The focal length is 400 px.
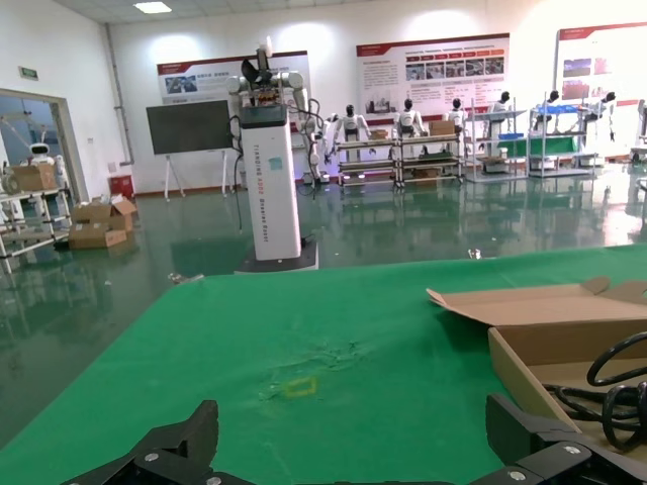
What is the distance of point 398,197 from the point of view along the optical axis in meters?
5.17

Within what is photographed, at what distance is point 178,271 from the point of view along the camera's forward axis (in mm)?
3452

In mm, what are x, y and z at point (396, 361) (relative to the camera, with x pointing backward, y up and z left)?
(-536, -163, -103)

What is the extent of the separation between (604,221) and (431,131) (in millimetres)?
2820

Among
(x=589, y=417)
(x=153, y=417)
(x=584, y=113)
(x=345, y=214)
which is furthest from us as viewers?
(x=584, y=113)

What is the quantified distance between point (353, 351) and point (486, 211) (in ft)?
13.32

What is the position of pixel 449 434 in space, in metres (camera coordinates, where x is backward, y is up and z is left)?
(-0.403, -0.199, -0.132)

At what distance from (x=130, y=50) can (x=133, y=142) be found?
151.4cm

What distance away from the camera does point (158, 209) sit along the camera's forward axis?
5.78 m

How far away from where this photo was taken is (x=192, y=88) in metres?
6.56

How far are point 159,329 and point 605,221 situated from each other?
420.4 centimetres

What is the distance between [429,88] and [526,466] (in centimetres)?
705.5

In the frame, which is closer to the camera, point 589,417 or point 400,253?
point 589,417

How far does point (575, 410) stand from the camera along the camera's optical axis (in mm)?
396

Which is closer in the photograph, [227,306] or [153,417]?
[153,417]

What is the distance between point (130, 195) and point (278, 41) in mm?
3590

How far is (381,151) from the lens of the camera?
6021mm

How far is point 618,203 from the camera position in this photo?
4176 mm

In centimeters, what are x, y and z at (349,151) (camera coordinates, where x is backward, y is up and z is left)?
(-602.9, 135.9, -43.3)

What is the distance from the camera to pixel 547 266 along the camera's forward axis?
0.81m

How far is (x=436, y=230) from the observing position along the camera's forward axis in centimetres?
376.9

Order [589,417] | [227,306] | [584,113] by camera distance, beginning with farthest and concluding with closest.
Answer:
[584,113] > [227,306] > [589,417]

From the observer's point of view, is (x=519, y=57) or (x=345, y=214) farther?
(x=519, y=57)
